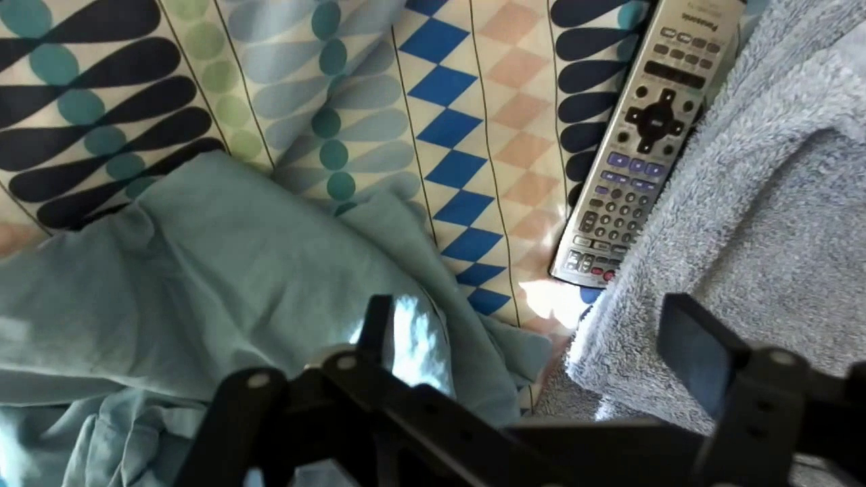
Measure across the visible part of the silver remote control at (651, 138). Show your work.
Real size ≈ 4.9 cm
Edge pixels: (610, 122), (679, 150)
Size in the image = √((679 − 610)² + (150 − 122)²) = 74 px
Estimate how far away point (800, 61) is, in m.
0.26
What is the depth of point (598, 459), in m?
0.09
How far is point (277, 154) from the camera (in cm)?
27.7
